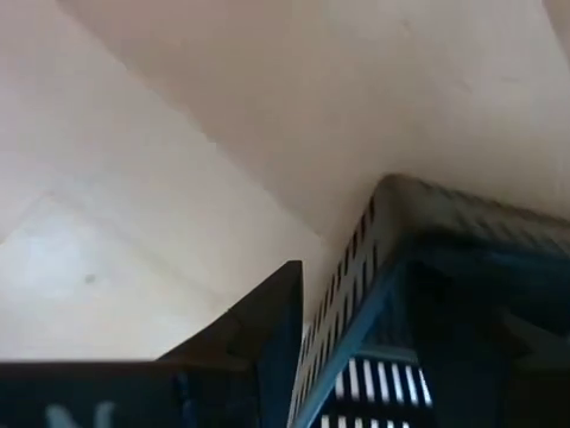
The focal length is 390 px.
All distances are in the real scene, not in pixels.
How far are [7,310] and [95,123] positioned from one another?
0.296 feet

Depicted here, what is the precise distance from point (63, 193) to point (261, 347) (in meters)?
0.09

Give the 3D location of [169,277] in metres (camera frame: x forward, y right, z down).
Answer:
(0.141, -0.041, 0.023)

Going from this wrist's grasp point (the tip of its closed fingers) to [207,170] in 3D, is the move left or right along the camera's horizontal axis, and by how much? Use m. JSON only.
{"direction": "left", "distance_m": 0.044}

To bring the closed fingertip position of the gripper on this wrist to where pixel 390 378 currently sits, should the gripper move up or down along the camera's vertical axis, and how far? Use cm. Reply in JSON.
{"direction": "down", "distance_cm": 4.7}

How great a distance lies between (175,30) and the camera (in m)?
0.10

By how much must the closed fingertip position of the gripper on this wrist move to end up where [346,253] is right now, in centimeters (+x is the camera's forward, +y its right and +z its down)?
(2.2, 0.0, -0.5)

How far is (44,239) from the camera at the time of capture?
0.13 metres

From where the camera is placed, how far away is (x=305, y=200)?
0.401 ft

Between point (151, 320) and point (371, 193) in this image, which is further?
point (151, 320)

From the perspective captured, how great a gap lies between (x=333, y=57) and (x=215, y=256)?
7.5cm

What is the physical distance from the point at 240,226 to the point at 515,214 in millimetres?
89

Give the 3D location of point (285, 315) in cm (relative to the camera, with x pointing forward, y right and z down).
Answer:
(7.2, 0.0, 1.9)

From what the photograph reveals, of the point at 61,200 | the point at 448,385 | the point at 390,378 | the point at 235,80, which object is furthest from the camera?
the point at 390,378

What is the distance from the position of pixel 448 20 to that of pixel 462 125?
0.097ft

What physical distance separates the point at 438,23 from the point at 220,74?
57 millimetres

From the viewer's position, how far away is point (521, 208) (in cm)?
12.3

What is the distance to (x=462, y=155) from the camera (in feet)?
0.37

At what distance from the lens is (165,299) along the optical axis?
5.77 inches

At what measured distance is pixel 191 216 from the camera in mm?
127

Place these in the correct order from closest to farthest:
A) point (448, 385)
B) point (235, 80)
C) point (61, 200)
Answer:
1. point (448, 385)
2. point (235, 80)
3. point (61, 200)

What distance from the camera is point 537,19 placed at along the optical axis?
0.301 feet

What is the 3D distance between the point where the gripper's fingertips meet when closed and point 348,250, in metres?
0.02

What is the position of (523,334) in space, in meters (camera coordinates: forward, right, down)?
(0.061, 0.040, 0.020)

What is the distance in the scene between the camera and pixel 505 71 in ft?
0.33

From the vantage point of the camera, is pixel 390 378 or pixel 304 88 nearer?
pixel 304 88

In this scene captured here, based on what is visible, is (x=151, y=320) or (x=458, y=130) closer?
(x=458, y=130)
